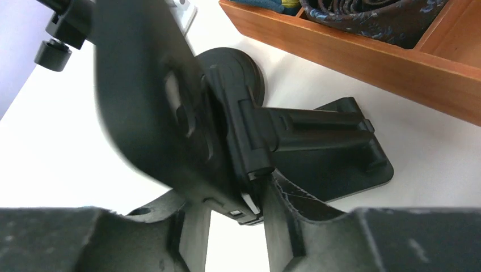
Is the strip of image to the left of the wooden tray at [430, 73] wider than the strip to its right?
Yes
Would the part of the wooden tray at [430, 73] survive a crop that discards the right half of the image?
No
